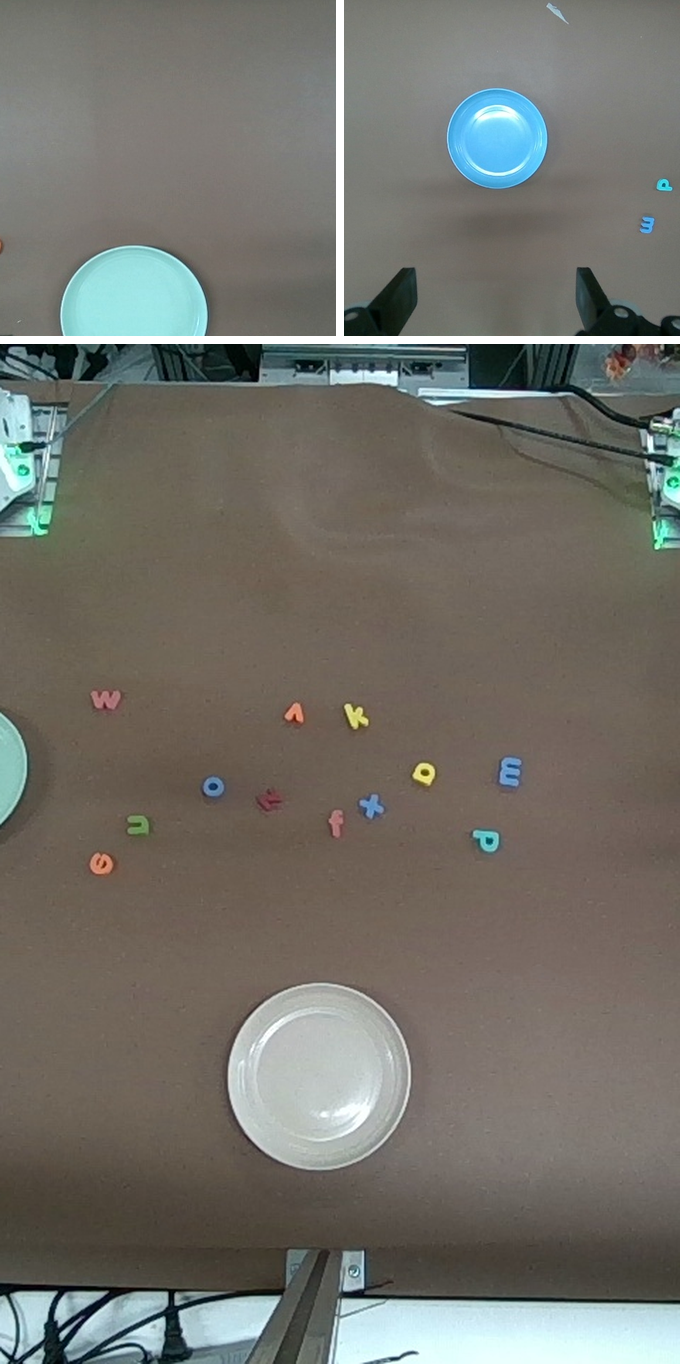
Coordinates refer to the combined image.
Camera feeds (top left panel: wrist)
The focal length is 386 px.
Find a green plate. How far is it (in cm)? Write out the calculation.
Pixel: (135, 316)
Edge pixels: (60, 316), (208, 316)
Size in the image = 208 - 60 = 148 px
Real size ≈ 19.9 cm
Depth = focal length · real size / size in the image = 386 · 19.9 / 148 = 51.9 cm
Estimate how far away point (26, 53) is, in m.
0.51
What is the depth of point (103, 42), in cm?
50.4
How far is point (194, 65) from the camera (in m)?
0.51
